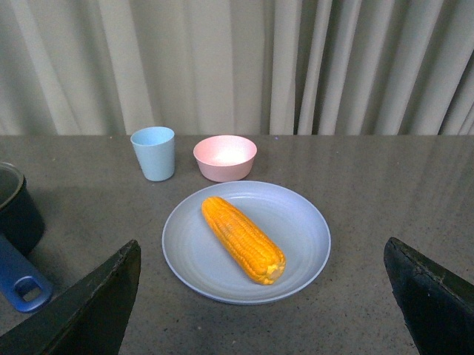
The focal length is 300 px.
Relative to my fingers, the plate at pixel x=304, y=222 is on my right.
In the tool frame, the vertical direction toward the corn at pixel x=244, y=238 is down.
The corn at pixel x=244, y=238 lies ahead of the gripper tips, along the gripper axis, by 8.1 inches.
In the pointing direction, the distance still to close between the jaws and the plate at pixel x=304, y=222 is 10.8 inches.
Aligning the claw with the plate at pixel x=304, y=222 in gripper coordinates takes 3.6 inches to the right and 8.1 inches down.
